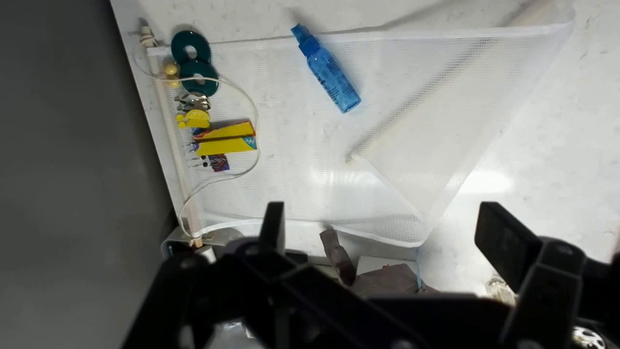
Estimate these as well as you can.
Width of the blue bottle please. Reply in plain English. I'd say 3.5 cm.
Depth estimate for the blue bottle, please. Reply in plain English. 44.9 cm from the camera.
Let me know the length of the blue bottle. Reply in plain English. 12.5 cm or so.
